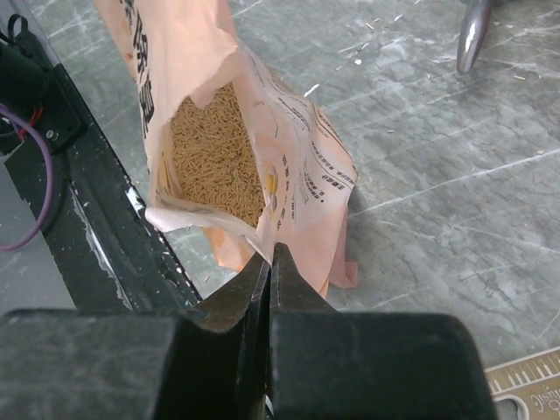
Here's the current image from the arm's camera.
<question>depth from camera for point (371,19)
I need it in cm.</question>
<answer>33.2</answer>
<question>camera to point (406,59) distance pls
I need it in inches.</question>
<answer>12.4</answer>
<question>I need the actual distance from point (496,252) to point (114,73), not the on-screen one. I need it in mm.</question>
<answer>444</answer>
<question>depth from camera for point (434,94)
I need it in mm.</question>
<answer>300</answer>
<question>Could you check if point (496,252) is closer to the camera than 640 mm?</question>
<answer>yes</answer>
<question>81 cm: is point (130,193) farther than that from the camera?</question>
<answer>no</answer>
